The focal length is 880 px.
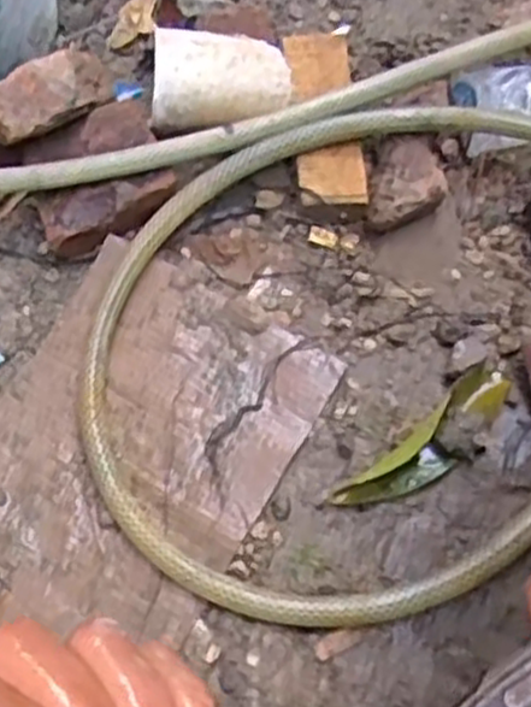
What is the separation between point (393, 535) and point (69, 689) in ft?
1.518

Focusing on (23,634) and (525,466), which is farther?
(525,466)

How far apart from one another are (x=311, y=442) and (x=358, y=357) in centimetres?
7.8

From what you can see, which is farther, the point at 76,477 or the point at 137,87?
the point at 137,87

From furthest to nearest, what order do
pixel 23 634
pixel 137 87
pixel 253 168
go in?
pixel 137 87 > pixel 253 168 > pixel 23 634

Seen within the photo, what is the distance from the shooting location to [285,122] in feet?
2.305

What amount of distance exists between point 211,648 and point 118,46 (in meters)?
0.529

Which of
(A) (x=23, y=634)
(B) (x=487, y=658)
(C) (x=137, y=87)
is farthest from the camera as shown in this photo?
(C) (x=137, y=87)

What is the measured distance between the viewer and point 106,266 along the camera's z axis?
0.733 meters

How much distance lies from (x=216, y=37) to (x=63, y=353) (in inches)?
11.34

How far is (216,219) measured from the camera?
0.734 m

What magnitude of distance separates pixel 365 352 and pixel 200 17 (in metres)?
0.322

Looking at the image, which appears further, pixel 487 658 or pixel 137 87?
pixel 137 87

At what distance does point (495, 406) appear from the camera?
2.251ft

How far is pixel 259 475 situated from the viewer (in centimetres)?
67.0

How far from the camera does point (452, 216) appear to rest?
0.752 m

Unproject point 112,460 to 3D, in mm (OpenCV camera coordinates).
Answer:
(-116, 80, 671)

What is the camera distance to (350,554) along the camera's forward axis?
65.6cm

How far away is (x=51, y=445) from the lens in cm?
68.7

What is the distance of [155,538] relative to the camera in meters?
0.637

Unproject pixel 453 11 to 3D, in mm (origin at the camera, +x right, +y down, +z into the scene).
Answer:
(175, -318, 796)

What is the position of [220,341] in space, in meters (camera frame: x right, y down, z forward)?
(-0.036, -0.011, 0.702)

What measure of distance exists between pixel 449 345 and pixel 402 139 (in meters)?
0.174
